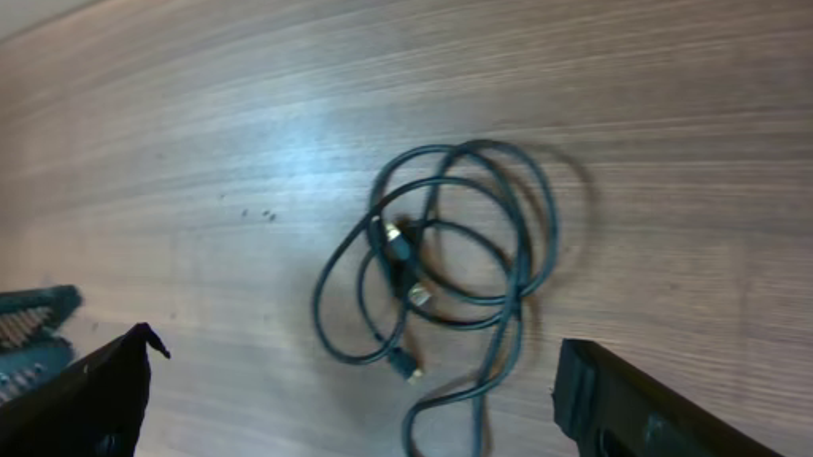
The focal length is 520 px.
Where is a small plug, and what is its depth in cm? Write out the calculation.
Position in the image: (402, 360)
Edge pixels: (391, 351), (419, 379)
Apparent span = √((419 − 391)² + (379 − 351)²) = 40 px
Physical span ≈ 2.9 cm
Distance from the camera = focal length × physical span ÷ apparent span = 520 × 2.9 ÷ 40 = 37.7 cm
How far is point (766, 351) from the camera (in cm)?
28.0
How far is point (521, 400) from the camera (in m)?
0.347
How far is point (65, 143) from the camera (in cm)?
64.4
